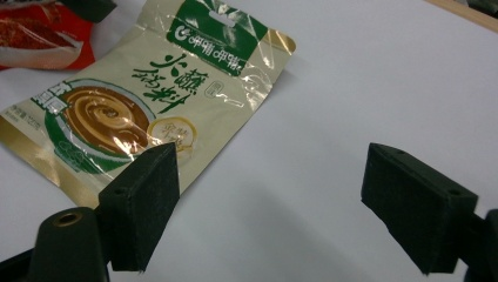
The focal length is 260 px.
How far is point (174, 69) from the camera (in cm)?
19.1
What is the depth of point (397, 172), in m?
0.080
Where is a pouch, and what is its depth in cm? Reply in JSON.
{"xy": [146, 100], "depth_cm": 16.5}
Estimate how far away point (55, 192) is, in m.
0.141
